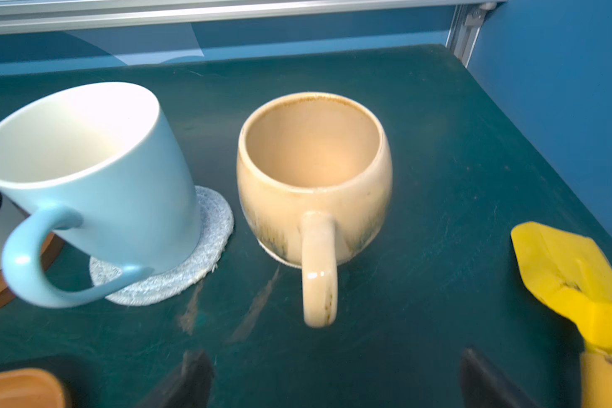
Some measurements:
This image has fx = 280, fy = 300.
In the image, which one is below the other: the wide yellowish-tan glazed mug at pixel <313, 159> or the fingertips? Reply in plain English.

In the image, the fingertips are below the wide yellowish-tan glazed mug at pixel <313, 159>.

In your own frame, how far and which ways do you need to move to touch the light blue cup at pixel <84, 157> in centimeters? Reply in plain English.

To get to the light blue cup at pixel <84, 157>: 15.4 centimetres to the left, 3.1 centimetres up and 11.4 centimetres forward.

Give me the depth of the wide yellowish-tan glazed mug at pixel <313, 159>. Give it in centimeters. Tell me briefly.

About 22.3 centimetres from the camera.

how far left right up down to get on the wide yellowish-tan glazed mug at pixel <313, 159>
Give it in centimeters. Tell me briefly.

Slide 0.9 centimetres to the left and 1.7 centimetres up.

